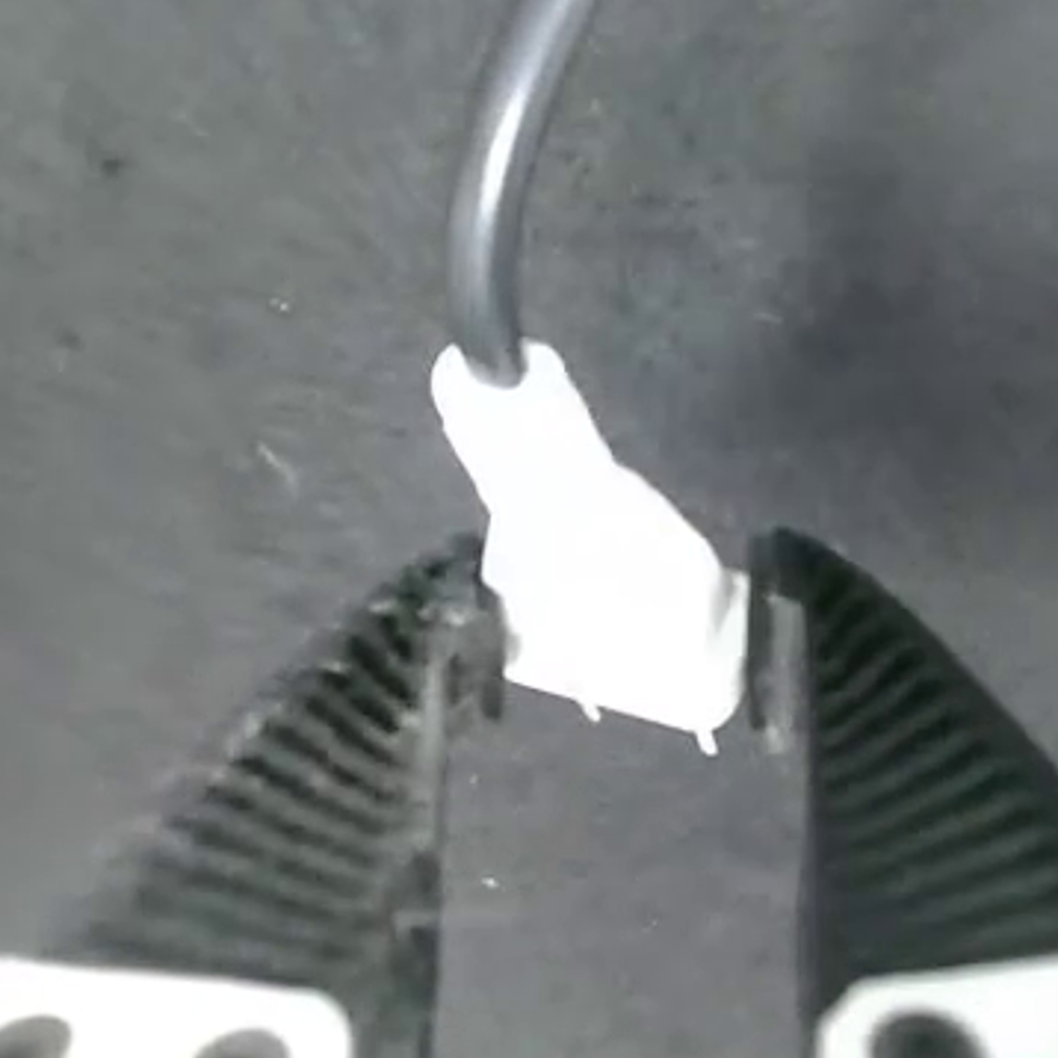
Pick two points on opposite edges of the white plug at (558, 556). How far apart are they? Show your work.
Real size ≈ 1.9 cm
Edges: (483, 576), (687, 523)
Size in pixels = √((687 − 483)² + (576 − 523)²) = 211 px
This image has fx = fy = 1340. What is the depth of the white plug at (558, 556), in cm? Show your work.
Distance from the camera = focal length × real size / size in pixels = 1340 × 1.9 / 211 = 12.1 cm
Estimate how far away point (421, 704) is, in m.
0.106
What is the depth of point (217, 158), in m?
0.135
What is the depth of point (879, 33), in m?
0.121
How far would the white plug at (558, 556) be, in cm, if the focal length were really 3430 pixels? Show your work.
Distance from the camera = focal length × real size / size in pixels = 3430 × 1.9 / 211 = 30.9 cm
